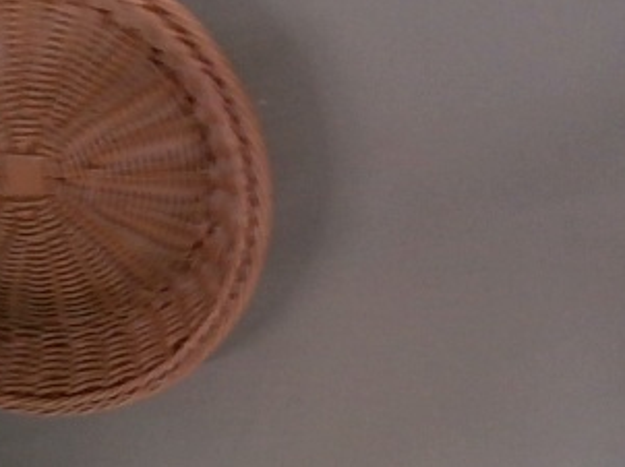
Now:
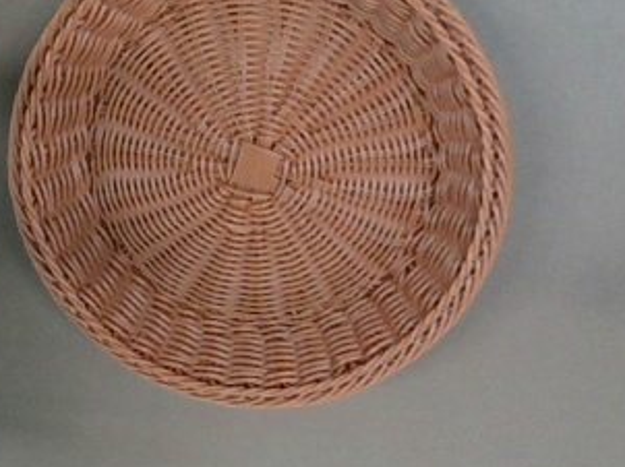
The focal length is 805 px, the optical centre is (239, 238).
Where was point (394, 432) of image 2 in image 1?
[274, 392]
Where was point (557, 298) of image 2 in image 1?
[382, 216]
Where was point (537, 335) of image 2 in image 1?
[375, 259]
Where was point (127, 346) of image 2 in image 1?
out of view
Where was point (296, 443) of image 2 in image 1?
[185, 426]
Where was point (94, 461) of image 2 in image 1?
out of view
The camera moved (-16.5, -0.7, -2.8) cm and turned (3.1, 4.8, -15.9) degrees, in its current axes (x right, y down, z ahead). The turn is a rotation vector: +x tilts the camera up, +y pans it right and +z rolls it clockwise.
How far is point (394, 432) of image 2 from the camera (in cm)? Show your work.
Same point in image 1: (274, 392)
Lens distortion: small
With the camera's turn undone = (274, 392) rotated by (-3.1, -4.8, 15.9) degrees = (157, 432)
Shift in x = 157 - 394 = -237 px
Pixels from centre = 157 - 239 = -82 px
Depth = (focal length * move right - pixels from centre * move ahead) / shift = (805 * (-16.5) - (-82) * (-2.8)) / (-237) = (-13282.5 - 229.6) / (-237) = -13512.1 / (-237) = 57.0 cm
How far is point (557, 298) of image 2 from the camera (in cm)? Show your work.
Same point in image 1: (382, 216)
Lens distortion: small
With the camera's turn undone = (382, 216) rotated by (-3.1, -4.8, 15.9) degrees = (309, 289)
Shift in x = 309 - 557 = -248 px
Pixels from centre = 309 - 239 = 70 px
Depth = (focal length * move right - pixels from centre * move ahead) / shift = (805 * (-16.5) - 70 * (-2.8)) / (-248) = (-13282.5 - (-196)) / (-248) = -13086.5 / (-248) = 52.8 cm
